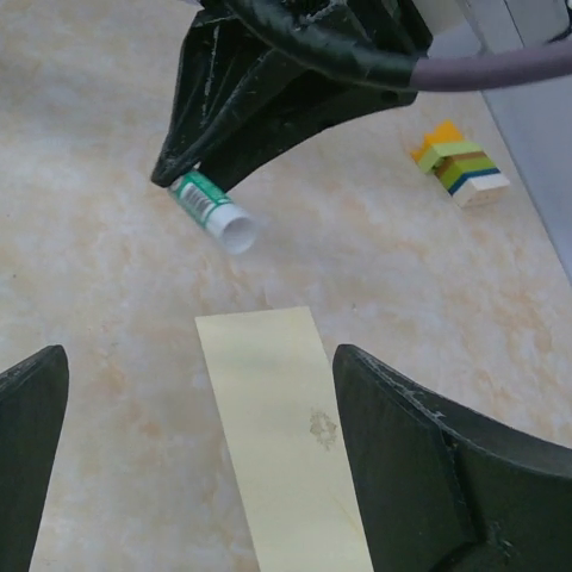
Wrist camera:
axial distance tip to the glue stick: 86mm
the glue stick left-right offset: right: 6mm
